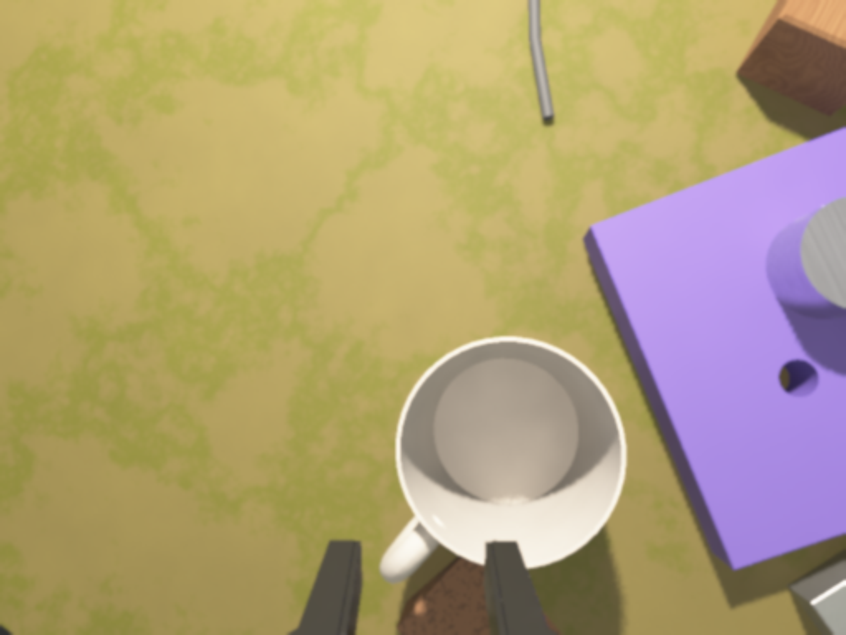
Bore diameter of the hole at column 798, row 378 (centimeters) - 1.5 cm
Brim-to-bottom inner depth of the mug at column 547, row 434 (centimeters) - 7.4 cm
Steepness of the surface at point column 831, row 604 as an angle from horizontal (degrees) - 1 deg
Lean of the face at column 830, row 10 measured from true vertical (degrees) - 90 deg
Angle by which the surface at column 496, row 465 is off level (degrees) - 0 deg
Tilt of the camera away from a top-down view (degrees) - 9 deg
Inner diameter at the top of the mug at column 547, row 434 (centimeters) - 7.0 cm
